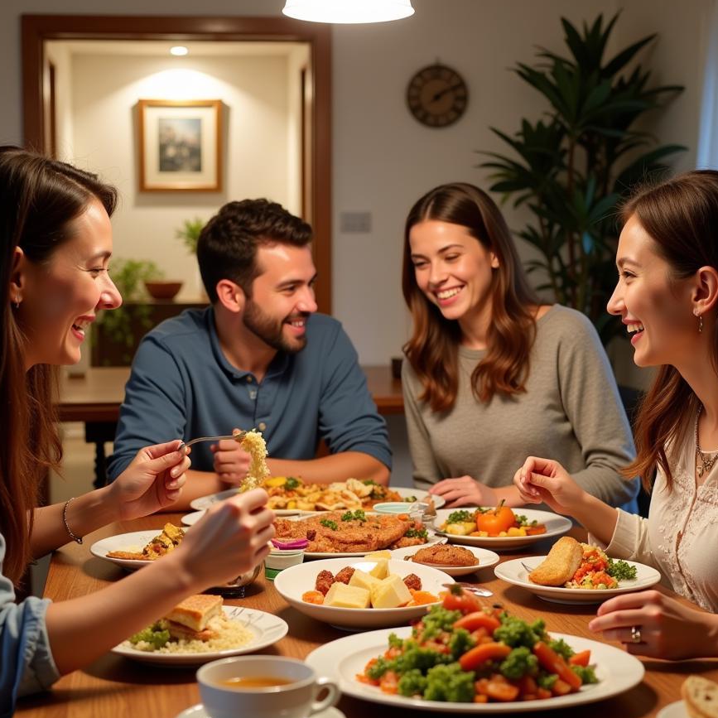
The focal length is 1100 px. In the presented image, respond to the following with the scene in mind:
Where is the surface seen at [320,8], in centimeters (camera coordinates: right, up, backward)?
(-8, 76, -239)

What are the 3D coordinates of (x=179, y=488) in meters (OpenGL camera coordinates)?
(-0.34, -0.25, -2.07)

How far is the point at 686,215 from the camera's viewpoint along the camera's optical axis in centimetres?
194

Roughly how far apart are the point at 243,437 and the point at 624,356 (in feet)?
12.7

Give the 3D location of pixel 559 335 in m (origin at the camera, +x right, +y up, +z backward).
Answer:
(0.54, 0.06, -2.97)

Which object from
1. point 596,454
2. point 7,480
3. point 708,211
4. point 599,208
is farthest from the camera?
point 599,208

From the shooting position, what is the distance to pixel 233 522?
4.41ft

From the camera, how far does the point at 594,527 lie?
212 cm

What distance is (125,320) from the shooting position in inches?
297

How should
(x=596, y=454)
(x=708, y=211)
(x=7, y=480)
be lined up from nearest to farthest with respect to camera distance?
(x=7, y=480), (x=708, y=211), (x=596, y=454)

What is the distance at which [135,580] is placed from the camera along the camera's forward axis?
4.49ft

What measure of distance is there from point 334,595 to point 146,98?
812 centimetres

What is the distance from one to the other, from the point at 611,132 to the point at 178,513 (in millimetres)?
3471

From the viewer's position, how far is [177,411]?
2936mm

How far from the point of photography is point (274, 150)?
936cm

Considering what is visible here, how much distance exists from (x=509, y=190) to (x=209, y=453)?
2989 mm

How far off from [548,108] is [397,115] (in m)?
0.82

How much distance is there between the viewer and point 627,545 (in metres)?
2.09

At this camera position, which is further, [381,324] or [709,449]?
[381,324]

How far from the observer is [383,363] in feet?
19.6

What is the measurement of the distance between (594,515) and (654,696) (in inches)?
30.0

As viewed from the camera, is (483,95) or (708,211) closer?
(708,211)
